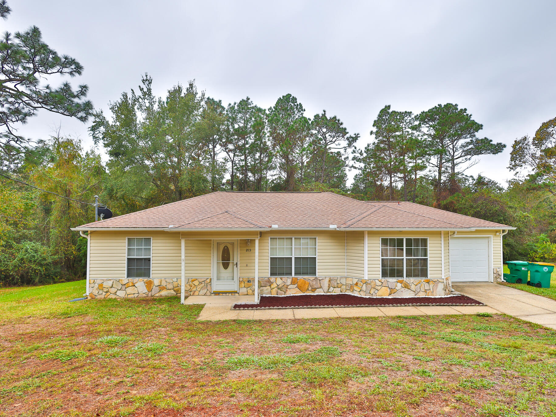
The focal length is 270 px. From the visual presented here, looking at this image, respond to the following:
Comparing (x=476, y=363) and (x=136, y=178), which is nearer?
(x=476, y=363)

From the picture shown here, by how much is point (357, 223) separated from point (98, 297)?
31.6 feet

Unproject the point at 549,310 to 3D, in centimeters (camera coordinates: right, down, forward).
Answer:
(772, 290, 745)

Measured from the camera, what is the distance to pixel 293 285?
1002 cm

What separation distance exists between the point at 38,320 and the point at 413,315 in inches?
402

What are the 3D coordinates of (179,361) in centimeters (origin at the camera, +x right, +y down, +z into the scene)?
(-169, 264, 474)

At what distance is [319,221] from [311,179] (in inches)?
566

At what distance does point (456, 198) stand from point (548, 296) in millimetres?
11098

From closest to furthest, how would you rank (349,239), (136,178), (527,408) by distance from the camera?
(527,408)
(349,239)
(136,178)

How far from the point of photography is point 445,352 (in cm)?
486

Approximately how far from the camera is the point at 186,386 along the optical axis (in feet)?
12.8

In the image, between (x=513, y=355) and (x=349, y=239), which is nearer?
(x=513, y=355)

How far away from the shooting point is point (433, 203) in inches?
828

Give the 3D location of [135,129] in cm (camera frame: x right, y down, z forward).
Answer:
(-1049, -580, 2040)

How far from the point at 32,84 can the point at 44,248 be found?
46.6 ft

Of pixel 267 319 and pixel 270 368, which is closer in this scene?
pixel 270 368

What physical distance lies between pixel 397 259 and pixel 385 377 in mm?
6029

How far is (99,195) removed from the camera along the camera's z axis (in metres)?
18.6

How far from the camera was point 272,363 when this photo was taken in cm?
457

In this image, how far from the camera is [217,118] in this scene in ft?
70.7

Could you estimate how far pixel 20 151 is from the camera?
6275mm

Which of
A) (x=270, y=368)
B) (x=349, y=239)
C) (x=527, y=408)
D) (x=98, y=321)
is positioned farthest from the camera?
(x=349, y=239)

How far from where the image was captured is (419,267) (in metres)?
9.34
